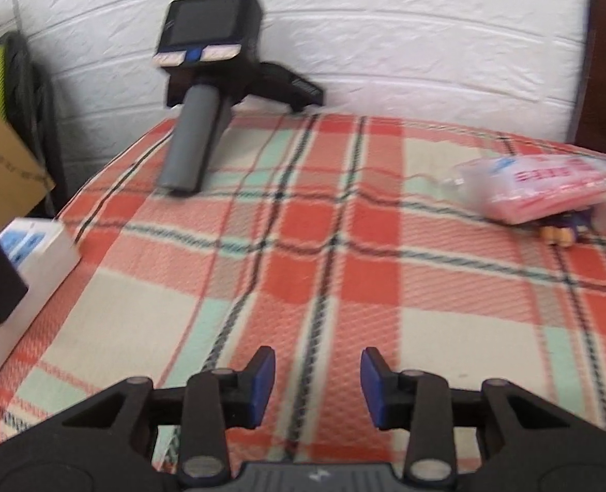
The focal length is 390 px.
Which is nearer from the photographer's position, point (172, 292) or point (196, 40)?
point (172, 292)

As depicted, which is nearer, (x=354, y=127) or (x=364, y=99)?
(x=354, y=127)

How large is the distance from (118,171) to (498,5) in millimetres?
409

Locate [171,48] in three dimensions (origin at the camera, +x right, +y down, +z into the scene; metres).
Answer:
(-0.109, -0.164, 0.279)

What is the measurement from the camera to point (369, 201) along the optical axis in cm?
25.7

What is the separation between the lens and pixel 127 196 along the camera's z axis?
0.289 meters

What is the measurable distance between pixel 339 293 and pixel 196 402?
0.128 meters

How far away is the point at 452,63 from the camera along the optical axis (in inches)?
14.03

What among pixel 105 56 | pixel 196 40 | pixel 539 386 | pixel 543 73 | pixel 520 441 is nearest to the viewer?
pixel 520 441

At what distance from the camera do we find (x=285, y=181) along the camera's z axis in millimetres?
286

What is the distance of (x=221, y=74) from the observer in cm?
28.8

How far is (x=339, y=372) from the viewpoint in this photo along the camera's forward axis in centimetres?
16.5

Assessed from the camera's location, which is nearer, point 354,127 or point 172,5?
point 172,5

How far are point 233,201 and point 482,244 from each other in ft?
0.560

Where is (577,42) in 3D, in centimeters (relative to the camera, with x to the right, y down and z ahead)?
(29.2, -22.6, 29.5)

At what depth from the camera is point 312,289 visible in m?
0.205

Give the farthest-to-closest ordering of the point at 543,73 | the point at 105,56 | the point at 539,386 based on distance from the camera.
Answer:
the point at 105,56 > the point at 543,73 > the point at 539,386

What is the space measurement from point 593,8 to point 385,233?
1.147 ft

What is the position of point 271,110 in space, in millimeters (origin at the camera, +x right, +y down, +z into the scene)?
(-35, -147, 403)

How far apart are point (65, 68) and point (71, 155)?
14.7 cm

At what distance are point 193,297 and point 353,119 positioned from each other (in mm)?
259

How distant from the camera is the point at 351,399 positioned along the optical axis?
0.154m

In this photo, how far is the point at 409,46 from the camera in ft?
1.169
